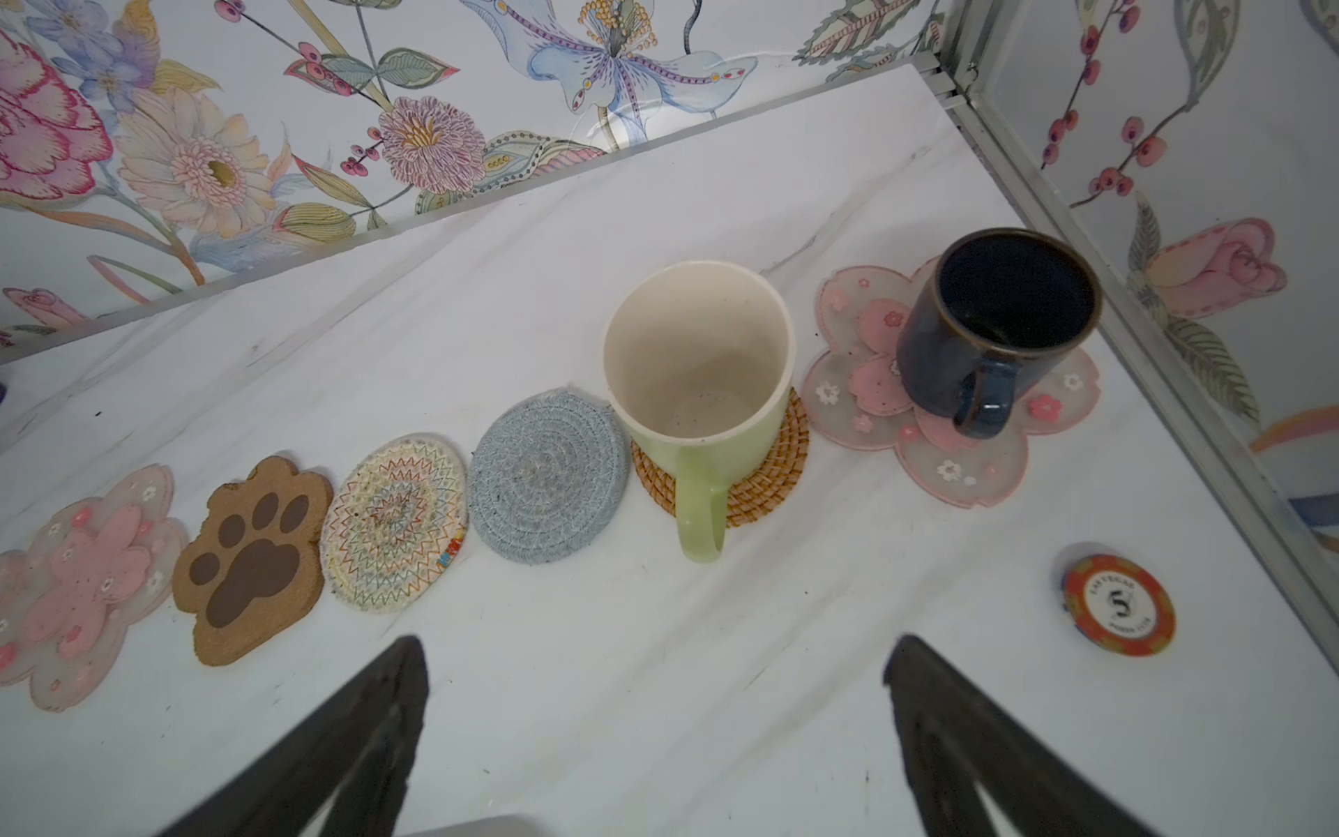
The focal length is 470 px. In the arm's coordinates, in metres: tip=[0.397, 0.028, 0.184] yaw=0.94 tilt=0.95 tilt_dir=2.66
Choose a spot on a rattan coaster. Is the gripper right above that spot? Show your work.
Rattan coaster: at (759, 492)
Spot straight below the gripper: (714, 653)
Error right in the image ≈ 0.031 m
Error up in the image ≈ 0.077 m
Image right, in the arm's axes = (cos(yaw), sin(yaw)) = (cos(0.94), sin(0.94)) = (0.590, 0.808)
Image up, in the arm's axes = (-sin(yaw), cos(yaw)) = (-0.808, 0.590)
Move = error right × image right + error up × image up = 0.031 × (0.590, 0.808) + 0.077 × (-0.808, 0.590) = (-0.044, 0.070) m
Goal = tip + move = (0.397, 0.028) + (-0.044, 0.070) = (0.353, 0.098) m
Length of the move = √((-0.044)² + 0.070²) = 0.083 m
Lined up (within 0.02 m)? 0.083 ≥ 0.02, so no
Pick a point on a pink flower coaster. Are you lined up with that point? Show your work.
Pink flower coaster: at (941, 464)
Spot straight below the gripper: (714, 653)
Error right in the image ≈ 0.131 m
Error up in the image ≈ 0.086 m
Image right, in the arm's axes = (cos(yaw), sin(yaw)) = (cos(0.94), sin(0.94)) = (0.590, 0.808)
Image up, in the arm's axes = (-sin(yaw), cos(yaw)) = (-0.808, 0.590)
Move = error right × image right + error up × image up = 0.131 × (0.590, 0.808) + 0.086 × (-0.808, 0.590) = (0.008, 0.157) m
Goal = tip + move = (0.397, 0.028) + (0.008, 0.157) = (0.405, 0.185) m
Length of the move = √(0.008² + 0.157²) = 0.157 m
Lined up (within 0.02 m)? 0.157 ≥ 0.02, so no
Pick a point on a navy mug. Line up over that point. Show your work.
Navy mug: at (999, 319)
Spot straight below the gripper: (714, 653)
Error right in the image ≈ 0.161 m
Error up in the image ≈ 0.144 m
Image right, in the arm's axes = (cos(yaw), sin(yaw)) = (cos(0.94), sin(0.94)) = (0.590, 0.808)
Image up, in the arm's axes = (-sin(yaw), cos(yaw)) = (-0.808, 0.590)
Move = error right × image right + error up × image up = 0.161 × (0.590, 0.808) + 0.144 × (-0.808, 0.590) = (-0.021, 0.215) m
Goal = tip + move = (0.397, 0.028) + (-0.021, 0.215) = (0.376, 0.243) m
Length of the move = √((-0.021)² + 0.215²) = 0.216 m
Lined up to begin with (within 0.02 m)? 0.216 ≥ 0.02, so no
